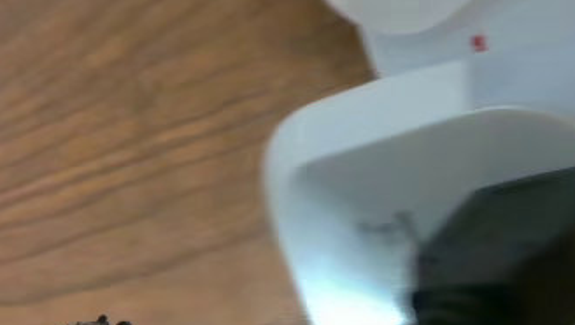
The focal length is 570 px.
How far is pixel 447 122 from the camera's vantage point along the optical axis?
0.068 metres

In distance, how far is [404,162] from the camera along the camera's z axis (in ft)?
0.236

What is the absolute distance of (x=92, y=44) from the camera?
175 millimetres

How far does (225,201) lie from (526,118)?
11.4cm

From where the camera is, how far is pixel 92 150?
7.41 inches

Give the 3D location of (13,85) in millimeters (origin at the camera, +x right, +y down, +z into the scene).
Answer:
(-86, -25, 198)

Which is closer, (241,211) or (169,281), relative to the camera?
(241,211)

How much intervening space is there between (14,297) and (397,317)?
19.3 cm

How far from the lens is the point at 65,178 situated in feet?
0.651

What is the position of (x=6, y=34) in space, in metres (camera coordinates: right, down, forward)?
(-0.086, -0.040, 0.193)

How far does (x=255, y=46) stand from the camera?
0.484 ft

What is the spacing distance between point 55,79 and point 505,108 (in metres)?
0.157

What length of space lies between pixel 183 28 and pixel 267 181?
0.263 ft

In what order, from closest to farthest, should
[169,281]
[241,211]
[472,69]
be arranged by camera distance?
[472,69], [241,211], [169,281]

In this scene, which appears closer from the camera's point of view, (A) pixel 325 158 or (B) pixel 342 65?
(A) pixel 325 158

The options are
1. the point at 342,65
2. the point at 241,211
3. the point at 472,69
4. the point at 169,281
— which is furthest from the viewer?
the point at 169,281

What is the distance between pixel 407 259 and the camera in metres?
0.075

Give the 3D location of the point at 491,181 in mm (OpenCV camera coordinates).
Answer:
(25, 2, 66)

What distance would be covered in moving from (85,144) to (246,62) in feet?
0.222

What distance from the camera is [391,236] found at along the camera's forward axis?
0.076 m

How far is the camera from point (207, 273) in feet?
0.585

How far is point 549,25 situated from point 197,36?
0.096 metres
